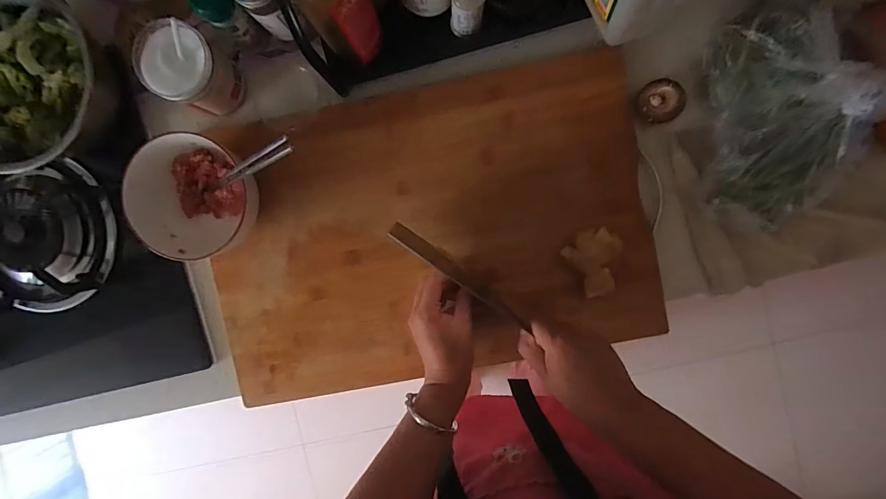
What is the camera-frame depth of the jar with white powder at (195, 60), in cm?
47.7
